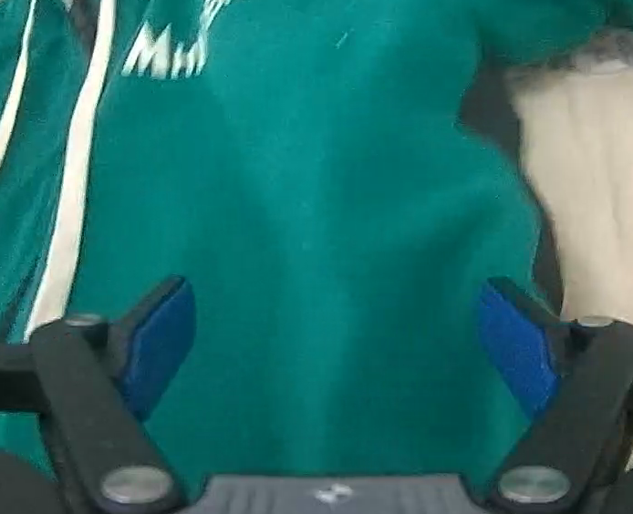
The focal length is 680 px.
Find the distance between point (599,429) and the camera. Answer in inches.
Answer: Around 2.7 inches
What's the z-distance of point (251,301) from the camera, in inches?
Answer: Around 9.5 inches
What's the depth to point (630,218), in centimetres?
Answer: Around 22.3 centimetres
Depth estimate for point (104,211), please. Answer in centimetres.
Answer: Around 30.2 centimetres
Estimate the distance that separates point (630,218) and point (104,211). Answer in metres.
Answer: Around 0.223 metres
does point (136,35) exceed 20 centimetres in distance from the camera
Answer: Yep
